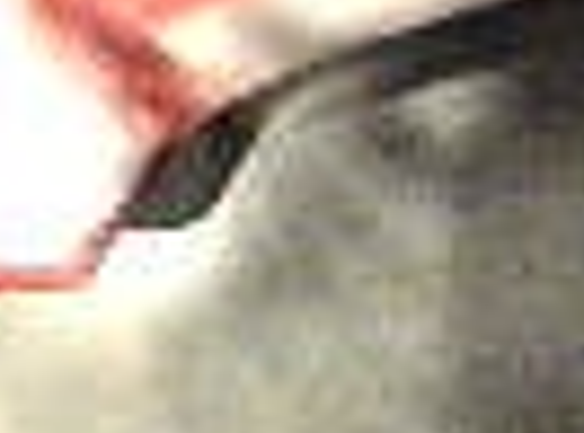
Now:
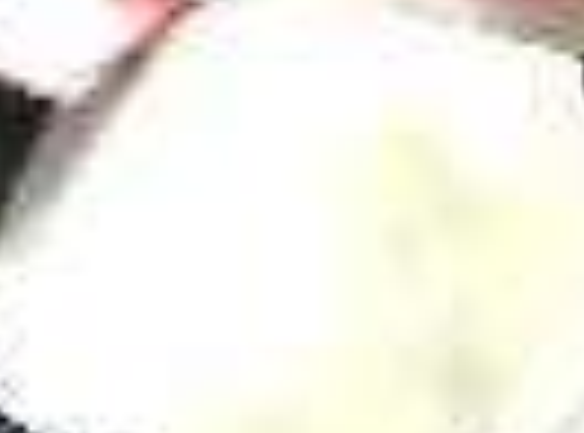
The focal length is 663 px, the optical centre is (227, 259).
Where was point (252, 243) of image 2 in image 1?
out of view
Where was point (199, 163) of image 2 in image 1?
out of view
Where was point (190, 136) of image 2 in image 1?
out of view
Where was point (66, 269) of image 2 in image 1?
out of view
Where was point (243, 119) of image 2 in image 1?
out of view
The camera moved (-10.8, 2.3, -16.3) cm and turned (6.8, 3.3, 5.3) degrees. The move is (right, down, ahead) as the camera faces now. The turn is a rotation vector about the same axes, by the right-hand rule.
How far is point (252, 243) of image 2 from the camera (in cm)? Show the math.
Same point in image 1: out of view, so can't triangulate
Depth by eye ≈ 30.0 cm
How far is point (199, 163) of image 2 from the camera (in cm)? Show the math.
Same point in image 1: out of view, so can't triangulate
Depth by eye ≈ 30.1 cm
